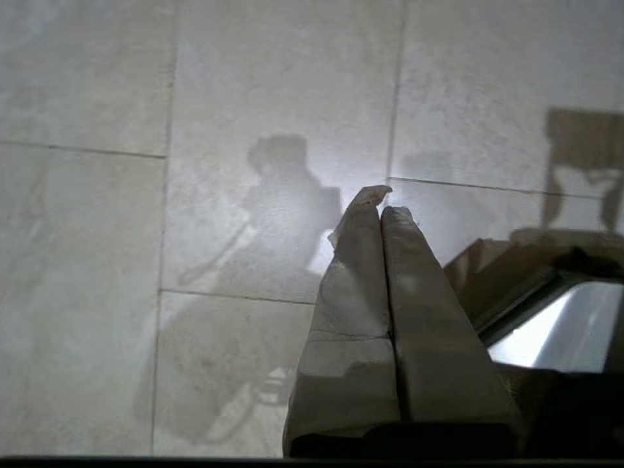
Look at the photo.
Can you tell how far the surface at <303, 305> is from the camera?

65.6 cm

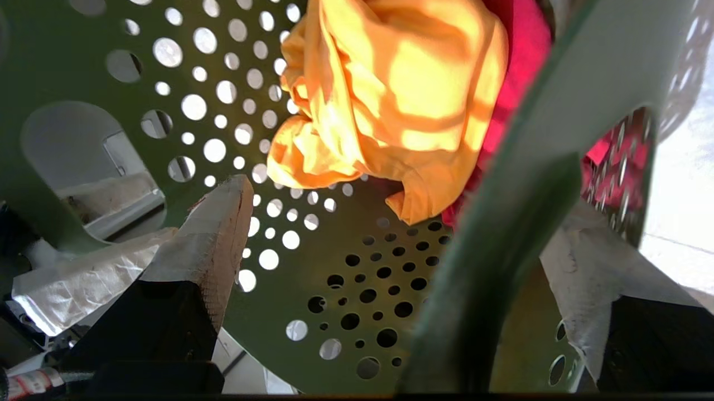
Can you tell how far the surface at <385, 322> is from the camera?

31.5 cm

